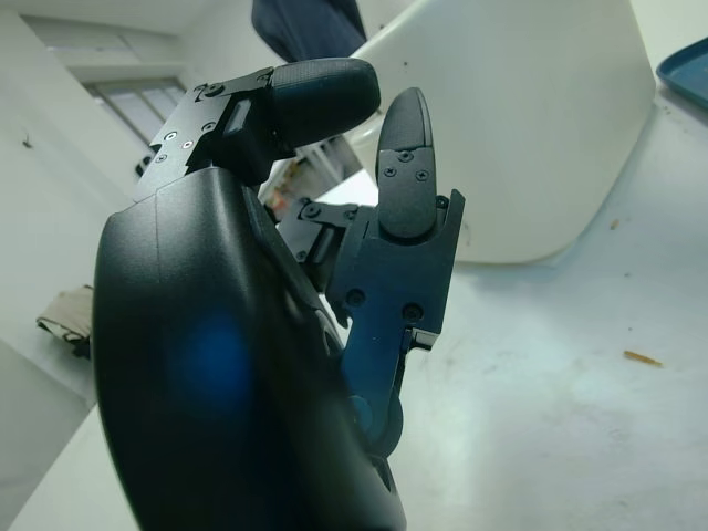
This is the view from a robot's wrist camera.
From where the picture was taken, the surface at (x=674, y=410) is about 0.125 m away.
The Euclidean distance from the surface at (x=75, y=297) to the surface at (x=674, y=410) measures 2.801 m.
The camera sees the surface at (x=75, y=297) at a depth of 2.160 m.
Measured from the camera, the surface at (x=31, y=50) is 2.553 m away.
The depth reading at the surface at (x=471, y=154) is 0.177 m.
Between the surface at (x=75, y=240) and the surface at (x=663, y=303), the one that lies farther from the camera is the surface at (x=75, y=240).
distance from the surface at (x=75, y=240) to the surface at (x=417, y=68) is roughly 3.052 m
